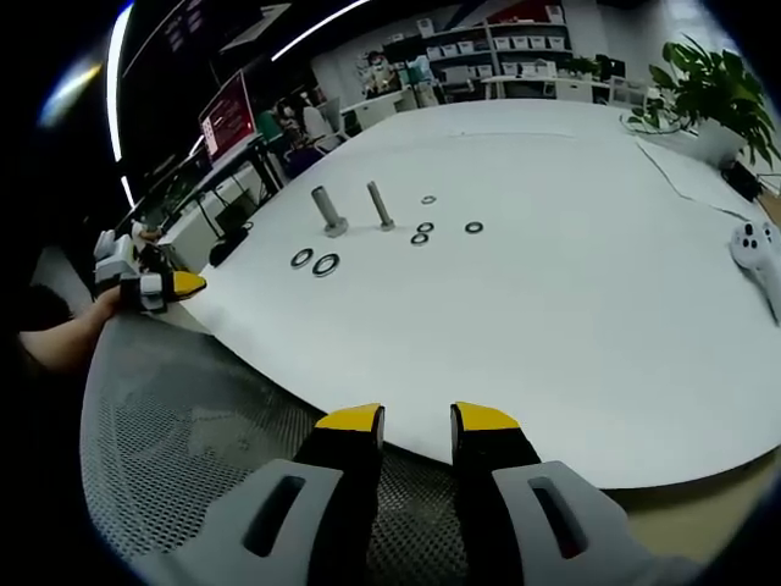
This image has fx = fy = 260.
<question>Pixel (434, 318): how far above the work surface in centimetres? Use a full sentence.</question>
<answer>Pixel (434, 318) is 0.0 centimeters above the work surface.</answer>
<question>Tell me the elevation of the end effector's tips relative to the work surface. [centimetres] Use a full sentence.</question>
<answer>The tool tip's height over the work surface is 2.6 centimeters.</answer>
